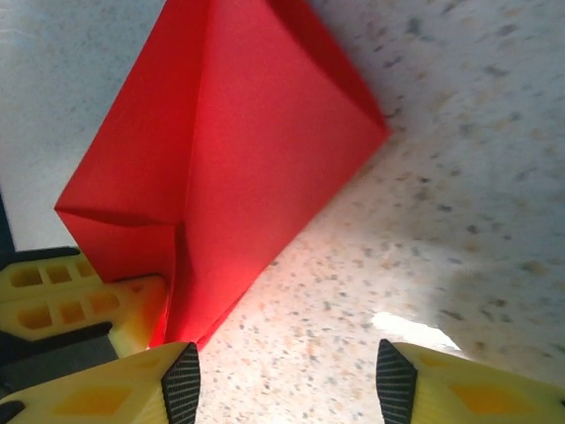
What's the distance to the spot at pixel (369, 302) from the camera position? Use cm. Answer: Around 11.3 cm.
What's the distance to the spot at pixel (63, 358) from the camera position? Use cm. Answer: Around 12.6 cm.
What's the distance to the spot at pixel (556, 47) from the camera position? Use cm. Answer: Around 6.9 cm.
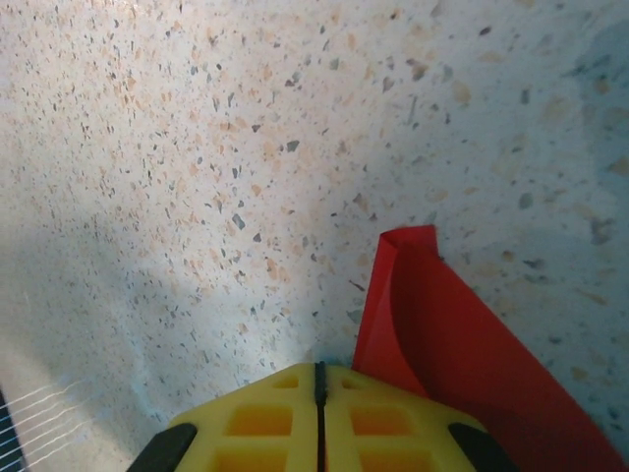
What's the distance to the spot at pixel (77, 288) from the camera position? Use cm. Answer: Around 20.5 cm.
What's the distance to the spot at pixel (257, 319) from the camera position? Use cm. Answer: Around 10.6 cm.
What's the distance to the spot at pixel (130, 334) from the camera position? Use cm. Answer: Around 17.2 cm.
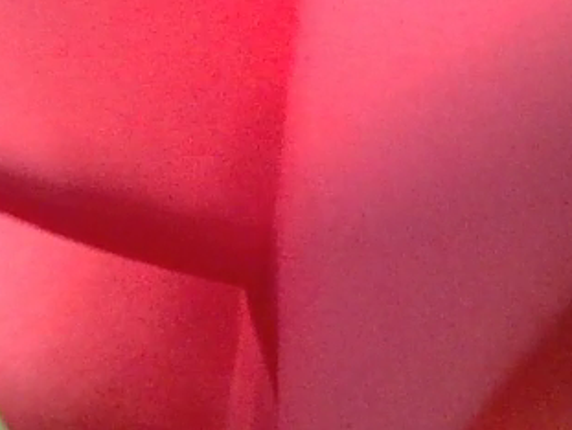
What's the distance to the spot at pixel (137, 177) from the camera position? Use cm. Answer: Around 7.5 cm.
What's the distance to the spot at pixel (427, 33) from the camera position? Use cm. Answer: Around 4.9 cm.
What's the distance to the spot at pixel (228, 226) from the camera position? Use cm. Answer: Around 7.7 cm.
